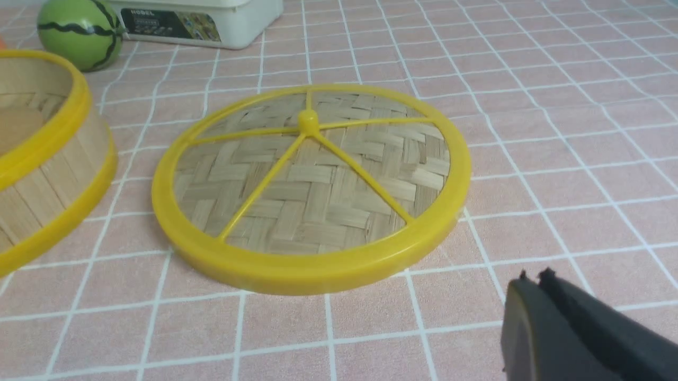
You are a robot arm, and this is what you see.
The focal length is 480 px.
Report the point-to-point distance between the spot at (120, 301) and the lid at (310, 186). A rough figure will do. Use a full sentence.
The lid at (310, 186) lies at a distance from the spot at (120, 301) of about 14 cm.

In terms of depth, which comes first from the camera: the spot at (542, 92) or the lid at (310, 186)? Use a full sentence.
Comparing the spot at (542, 92) with the lid at (310, 186), the nearer to the camera is the lid at (310, 186).

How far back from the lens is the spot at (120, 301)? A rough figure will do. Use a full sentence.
The range from the camera to the spot at (120, 301) is 29 cm.

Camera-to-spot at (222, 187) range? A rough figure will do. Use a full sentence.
The camera is separated from the spot at (222, 187) by 33 cm.

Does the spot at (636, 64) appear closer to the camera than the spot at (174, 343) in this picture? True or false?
False

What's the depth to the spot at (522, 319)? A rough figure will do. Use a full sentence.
The distance between the lens and the spot at (522, 319) is 10 cm.

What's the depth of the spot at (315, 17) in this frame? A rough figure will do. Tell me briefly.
The depth of the spot at (315, 17) is 60 cm.

